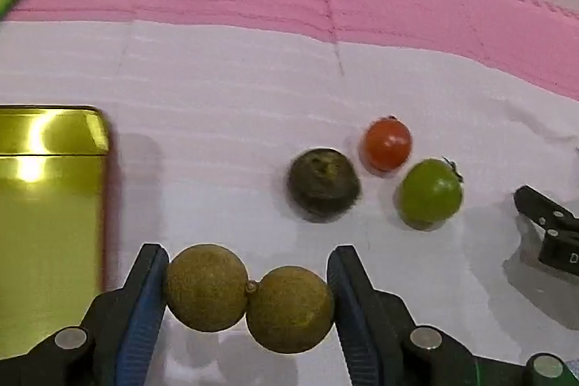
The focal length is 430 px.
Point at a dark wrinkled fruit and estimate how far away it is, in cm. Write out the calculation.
Location: (324, 184)
Edge pixels: (302, 153), (342, 213)
Span in pixels = sqrt((342 - 302)^2 + (213 - 153)^2) = 72 px
Real span ≈ 4.1 cm
Depth = focal length * real span / span in pixels = 430 * 4.1 / 72 = 24.5 cm
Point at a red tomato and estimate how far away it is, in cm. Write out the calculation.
Location: (388, 144)
Edge pixels: (364, 166), (405, 126)
Span in pixels = sqrt((405 - 364)^2 + (166 - 126)^2) = 57 px
Real span ≈ 3.6 cm
Depth = focal length * real span / span in pixels = 430 * 3.6 / 57 = 27.2 cm
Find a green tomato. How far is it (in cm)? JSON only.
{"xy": [429, 191], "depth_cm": 23.0}
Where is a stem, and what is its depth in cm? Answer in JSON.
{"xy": [252, 286], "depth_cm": 10.8}
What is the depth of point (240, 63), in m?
0.301
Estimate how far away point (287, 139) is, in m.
0.270
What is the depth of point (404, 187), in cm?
24.3
